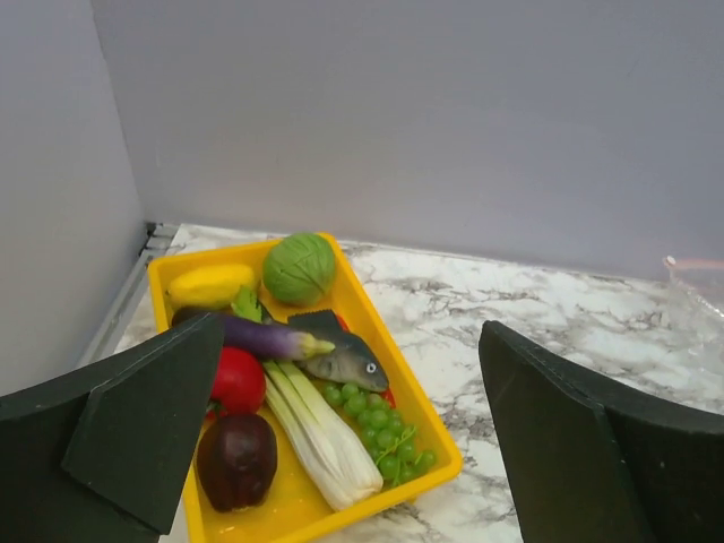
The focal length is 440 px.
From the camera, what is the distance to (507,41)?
20.68 inches

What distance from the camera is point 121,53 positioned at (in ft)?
1.769

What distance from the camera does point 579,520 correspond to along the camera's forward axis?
0.080 meters

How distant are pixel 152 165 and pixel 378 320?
410mm

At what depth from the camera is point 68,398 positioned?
77 millimetres

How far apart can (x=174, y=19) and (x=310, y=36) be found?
15.9 cm

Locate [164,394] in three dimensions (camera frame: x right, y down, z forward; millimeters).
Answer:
(-49, 29, 108)

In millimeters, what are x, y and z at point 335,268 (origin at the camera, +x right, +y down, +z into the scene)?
(-39, -11, 584)

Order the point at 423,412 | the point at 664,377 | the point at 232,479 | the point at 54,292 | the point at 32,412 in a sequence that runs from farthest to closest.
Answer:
the point at 664,377
the point at 54,292
the point at 423,412
the point at 232,479
the point at 32,412

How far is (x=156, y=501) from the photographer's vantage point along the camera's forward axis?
10.5cm

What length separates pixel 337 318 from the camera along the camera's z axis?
0.564 metres

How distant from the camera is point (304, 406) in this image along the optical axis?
470mm

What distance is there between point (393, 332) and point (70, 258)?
40.6cm

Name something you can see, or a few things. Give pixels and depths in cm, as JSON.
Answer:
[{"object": "dark red fruit", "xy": [235, 458], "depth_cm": 38.6}, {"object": "green round cabbage", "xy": [300, 267], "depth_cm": 54.8}, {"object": "red tomato", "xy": [238, 379], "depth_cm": 43.7}, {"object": "green-white leek", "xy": [322, 436], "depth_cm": 44.0}, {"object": "grey fish", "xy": [345, 356], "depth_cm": 49.1}, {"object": "purple aubergine", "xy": [266, 336], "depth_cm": 47.8}]

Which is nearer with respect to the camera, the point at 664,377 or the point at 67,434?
the point at 67,434

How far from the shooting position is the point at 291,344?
0.472 metres

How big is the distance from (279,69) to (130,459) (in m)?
0.551

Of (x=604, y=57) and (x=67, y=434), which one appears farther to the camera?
(x=604, y=57)
